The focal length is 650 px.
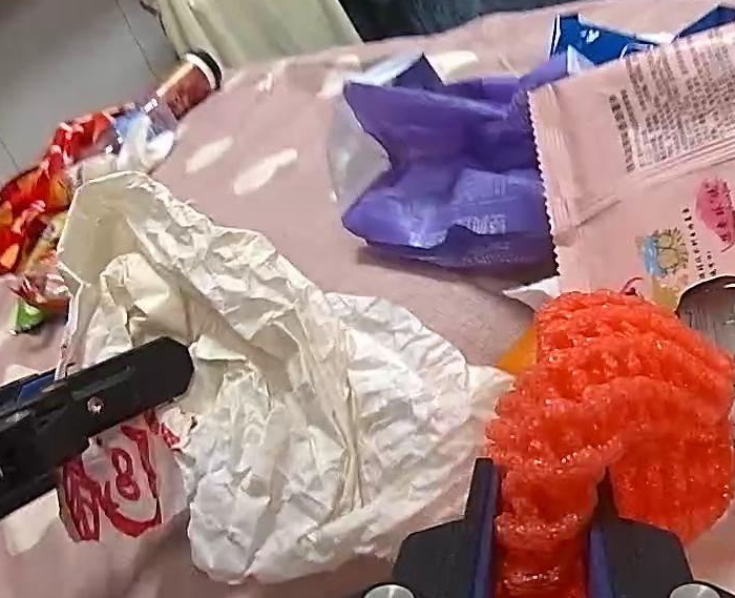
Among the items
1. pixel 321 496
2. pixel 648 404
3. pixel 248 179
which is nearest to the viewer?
pixel 648 404

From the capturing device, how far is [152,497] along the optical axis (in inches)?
7.01

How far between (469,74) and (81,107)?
188.8 cm

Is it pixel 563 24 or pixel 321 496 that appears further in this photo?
pixel 563 24

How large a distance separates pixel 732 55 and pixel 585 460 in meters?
0.145

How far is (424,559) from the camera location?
88 mm

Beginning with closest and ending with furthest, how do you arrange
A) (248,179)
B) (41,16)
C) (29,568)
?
(29,568) < (248,179) < (41,16)

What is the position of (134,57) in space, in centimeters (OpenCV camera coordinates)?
(-82.4, -79.2, 198.4)

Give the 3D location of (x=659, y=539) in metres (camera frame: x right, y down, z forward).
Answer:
(0.042, 0.037, 0.085)

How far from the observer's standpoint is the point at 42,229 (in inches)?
32.06

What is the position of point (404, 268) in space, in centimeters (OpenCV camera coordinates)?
(1.8, -1.4, 30.9)

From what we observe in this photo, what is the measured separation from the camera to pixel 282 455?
0.579ft

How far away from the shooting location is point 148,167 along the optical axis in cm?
84.7

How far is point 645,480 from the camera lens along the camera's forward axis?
10.7cm

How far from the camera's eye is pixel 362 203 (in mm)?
315

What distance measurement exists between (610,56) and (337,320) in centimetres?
20.0

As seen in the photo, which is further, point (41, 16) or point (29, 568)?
point (41, 16)

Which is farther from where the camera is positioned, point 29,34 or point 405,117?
point 29,34

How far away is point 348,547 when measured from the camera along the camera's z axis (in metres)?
0.160

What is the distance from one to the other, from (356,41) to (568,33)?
56.01 inches

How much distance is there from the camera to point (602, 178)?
19.3 centimetres

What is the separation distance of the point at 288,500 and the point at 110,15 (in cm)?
216.7

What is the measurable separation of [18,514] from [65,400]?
224 mm
